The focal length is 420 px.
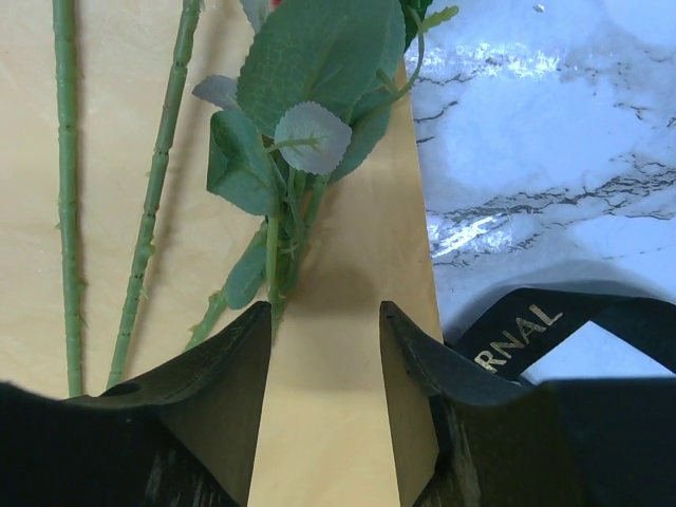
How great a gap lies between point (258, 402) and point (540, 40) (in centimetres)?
14.0

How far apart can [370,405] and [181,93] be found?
142 mm

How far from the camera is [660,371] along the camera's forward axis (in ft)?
0.574

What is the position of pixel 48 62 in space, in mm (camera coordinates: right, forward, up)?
(-92, 129, 61)

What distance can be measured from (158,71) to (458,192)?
4.19 inches

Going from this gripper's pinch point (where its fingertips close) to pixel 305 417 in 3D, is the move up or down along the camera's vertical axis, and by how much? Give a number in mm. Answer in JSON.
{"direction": "down", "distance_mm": 53}

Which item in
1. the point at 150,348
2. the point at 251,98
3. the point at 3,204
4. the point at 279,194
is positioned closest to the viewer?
the point at 251,98

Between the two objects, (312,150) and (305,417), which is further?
(305,417)

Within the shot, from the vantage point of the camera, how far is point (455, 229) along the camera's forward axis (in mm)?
151

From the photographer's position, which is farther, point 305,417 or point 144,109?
point 305,417

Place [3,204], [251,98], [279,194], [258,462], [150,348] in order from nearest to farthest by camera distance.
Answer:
[251,98] < [279,194] < [3,204] < [150,348] < [258,462]

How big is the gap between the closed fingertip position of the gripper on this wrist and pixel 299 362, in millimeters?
37

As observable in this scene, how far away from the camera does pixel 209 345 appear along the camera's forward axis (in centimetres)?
10.1

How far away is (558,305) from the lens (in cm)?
14.7

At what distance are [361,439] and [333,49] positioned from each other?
0.164m

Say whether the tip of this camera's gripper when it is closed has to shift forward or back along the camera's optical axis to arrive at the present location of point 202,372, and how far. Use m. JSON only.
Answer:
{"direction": "back", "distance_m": 0.065}

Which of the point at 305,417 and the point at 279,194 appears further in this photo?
the point at 305,417

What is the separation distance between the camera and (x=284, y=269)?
0.149m

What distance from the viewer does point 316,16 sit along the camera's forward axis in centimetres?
8.6

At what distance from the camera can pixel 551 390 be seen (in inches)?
1.37

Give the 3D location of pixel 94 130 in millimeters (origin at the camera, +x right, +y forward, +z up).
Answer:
(-83, 137, 42)

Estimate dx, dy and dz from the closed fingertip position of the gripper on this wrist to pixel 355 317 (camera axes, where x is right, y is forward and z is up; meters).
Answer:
(0.012, 0.015, -0.005)

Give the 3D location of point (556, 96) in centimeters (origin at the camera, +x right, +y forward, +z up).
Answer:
(6.9, 13.2, 5.1)

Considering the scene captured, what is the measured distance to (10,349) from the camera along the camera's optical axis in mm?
175

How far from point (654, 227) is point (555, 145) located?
0.168ft

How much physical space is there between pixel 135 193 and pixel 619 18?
0.166m

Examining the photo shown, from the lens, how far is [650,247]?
0.153 meters
